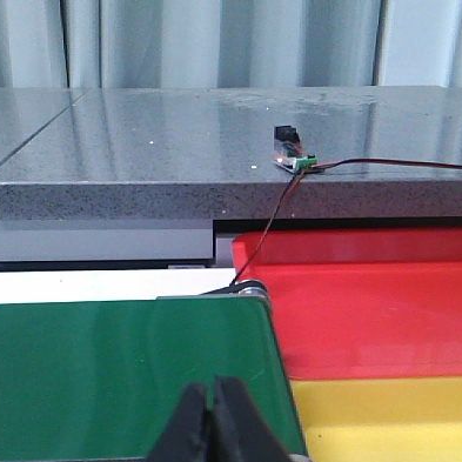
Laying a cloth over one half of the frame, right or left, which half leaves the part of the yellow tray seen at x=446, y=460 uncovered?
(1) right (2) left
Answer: 2
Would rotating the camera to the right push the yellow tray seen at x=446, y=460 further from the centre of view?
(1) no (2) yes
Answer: 1
